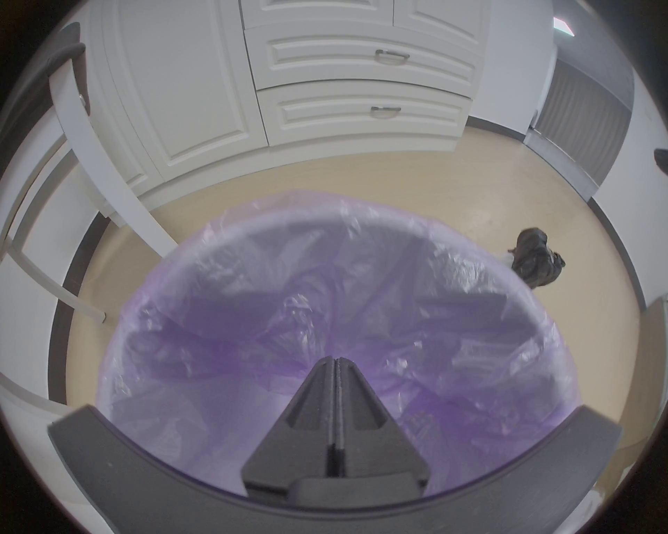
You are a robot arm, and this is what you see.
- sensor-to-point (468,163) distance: 607 mm
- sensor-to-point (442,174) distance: 541 mm
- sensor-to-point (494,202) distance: 465 mm
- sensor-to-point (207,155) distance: 453 mm
